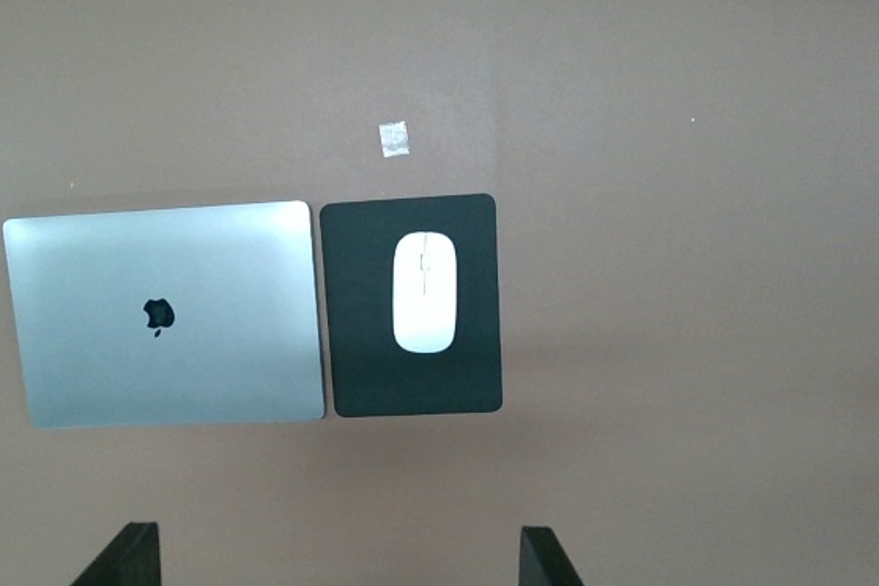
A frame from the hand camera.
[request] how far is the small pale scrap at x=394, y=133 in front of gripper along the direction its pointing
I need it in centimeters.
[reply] approx. 41 centimeters
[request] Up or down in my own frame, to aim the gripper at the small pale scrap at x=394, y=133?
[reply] up
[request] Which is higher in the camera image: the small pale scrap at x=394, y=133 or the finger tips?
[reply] the small pale scrap at x=394, y=133
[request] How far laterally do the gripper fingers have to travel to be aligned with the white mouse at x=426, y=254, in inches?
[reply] right by 2 inches
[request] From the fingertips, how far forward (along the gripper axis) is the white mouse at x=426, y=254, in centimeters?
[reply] approx. 41 centimeters
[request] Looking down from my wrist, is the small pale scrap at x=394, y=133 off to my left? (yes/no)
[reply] no
